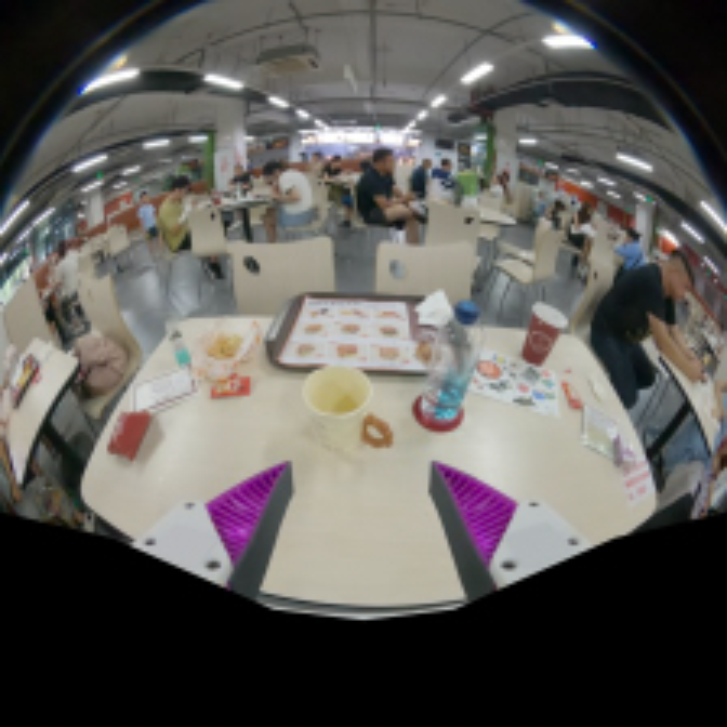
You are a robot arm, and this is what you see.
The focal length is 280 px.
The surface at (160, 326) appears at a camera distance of 213.5 centimetres.
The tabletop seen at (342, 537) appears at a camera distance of 31.2 centimetres.
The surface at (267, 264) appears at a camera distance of 84.8 centimetres.
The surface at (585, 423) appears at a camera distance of 43.6 centimetres.
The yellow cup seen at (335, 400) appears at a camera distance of 43.2 centimetres.
